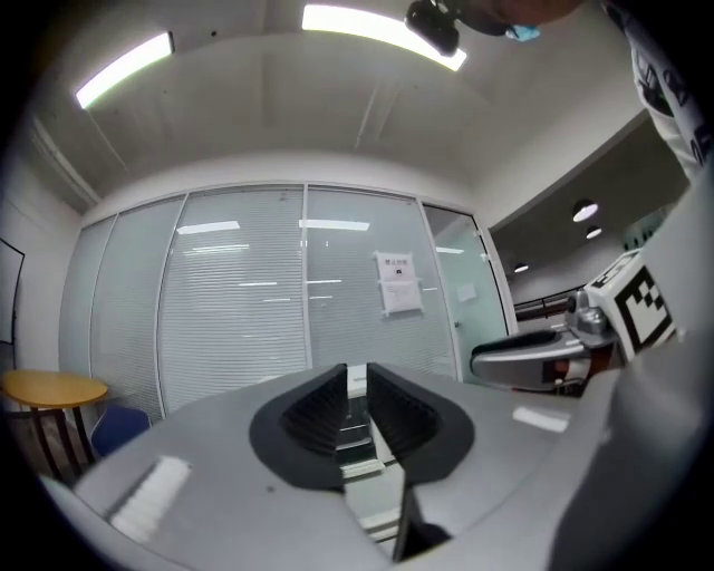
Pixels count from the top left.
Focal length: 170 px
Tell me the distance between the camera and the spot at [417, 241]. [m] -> 1.37 metres
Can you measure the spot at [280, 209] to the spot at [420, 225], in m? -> 1.19 metres
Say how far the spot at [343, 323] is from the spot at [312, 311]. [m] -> 0.20 metres
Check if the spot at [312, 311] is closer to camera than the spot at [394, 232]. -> yes
